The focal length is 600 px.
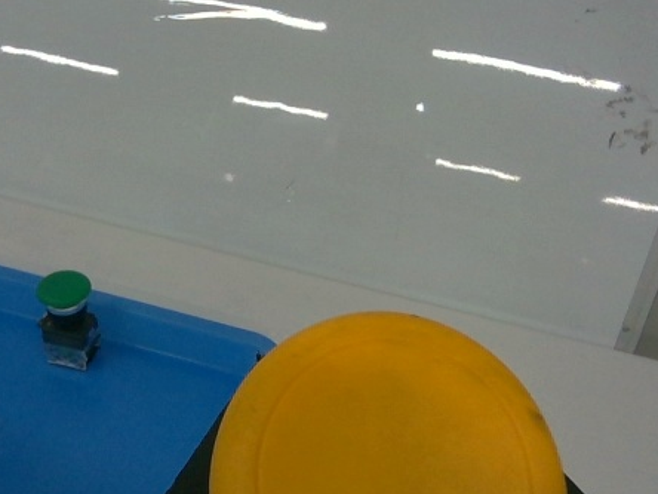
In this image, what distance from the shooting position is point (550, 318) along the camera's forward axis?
0.61 m

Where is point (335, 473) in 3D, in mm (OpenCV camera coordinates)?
(1, 26, 66)

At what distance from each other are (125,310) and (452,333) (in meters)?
0.44

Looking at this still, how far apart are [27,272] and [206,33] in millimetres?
286

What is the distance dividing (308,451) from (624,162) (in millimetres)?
590

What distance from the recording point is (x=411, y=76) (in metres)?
0.57

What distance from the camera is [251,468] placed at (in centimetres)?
6.5

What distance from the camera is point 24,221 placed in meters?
0.60

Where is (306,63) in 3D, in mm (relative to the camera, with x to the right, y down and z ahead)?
(-23, -178, 575)

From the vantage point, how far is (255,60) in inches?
22.77

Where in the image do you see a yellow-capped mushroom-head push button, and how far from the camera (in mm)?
(387, 462), 67 mm

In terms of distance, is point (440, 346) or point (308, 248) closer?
point (440, 346)

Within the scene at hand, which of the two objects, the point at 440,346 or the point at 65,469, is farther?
the point at 65,469

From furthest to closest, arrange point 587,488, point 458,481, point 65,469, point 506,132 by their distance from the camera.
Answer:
point 506,132 > point 587,488 > point 65,469 > point 458,481

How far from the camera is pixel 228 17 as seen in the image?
57.1 cm

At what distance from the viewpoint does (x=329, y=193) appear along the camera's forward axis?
603 mm

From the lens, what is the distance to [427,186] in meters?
0.59

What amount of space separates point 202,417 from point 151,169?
0.943ft
